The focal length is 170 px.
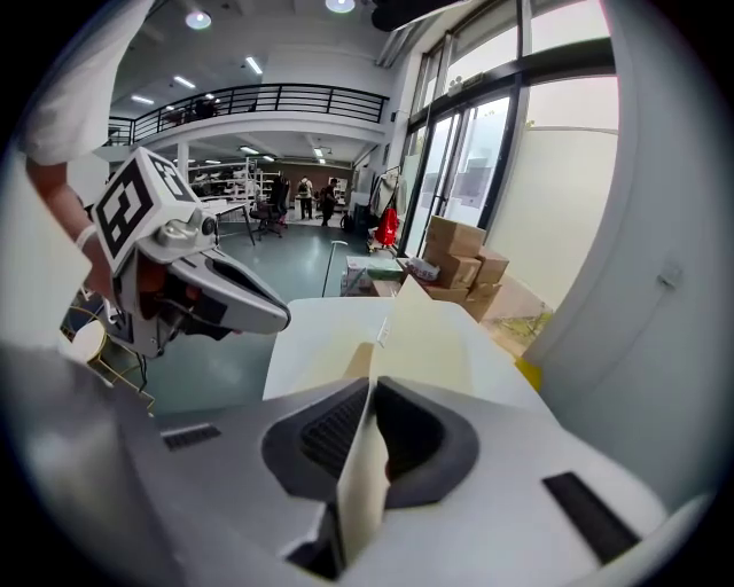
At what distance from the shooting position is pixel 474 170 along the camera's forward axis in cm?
140.0

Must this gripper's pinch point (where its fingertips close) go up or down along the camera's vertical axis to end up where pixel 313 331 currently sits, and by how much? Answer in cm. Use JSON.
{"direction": "down", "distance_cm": 4.3}

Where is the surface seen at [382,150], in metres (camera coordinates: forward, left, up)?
(3.372, -0.224, 3.267)

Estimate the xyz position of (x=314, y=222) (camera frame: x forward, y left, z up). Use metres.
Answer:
(4.530, 1.630, 1.906)

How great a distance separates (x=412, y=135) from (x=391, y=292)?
3.54 metres

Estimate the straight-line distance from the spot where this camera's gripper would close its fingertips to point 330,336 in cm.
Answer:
29.7

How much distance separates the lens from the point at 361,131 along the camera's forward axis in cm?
328.4

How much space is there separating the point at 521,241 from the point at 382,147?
391.9cm

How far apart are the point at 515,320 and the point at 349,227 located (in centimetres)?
396.8

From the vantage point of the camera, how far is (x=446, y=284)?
903mm

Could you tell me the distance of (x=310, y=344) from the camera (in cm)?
35.2

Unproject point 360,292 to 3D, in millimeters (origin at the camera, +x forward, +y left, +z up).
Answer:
(1059, 75, -14)

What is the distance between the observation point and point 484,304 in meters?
1.10

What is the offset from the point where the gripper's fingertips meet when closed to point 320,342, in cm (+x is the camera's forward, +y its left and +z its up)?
(25.7, 10.9, -6.1)

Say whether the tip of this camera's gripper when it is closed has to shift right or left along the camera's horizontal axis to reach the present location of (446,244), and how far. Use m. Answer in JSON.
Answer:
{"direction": "right", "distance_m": 0.399}

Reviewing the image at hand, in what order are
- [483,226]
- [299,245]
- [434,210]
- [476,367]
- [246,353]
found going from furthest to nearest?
[299,245]
[434,210]
[483,226]
[246,353]
[476,367]

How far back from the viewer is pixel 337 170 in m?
4.80

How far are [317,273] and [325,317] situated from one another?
184.6cm

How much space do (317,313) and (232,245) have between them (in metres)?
3.22

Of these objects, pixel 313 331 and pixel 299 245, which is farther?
pixel 299 245

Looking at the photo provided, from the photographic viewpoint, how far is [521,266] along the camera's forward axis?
3.484 ft

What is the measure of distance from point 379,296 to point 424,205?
2086 millimetres

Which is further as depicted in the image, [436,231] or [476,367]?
[436,231]

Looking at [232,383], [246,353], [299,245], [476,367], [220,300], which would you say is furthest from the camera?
[299,245]

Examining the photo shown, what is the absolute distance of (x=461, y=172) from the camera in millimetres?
1574

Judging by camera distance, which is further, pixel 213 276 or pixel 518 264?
pixel 518 264

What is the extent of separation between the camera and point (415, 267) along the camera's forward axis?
96.8 cm
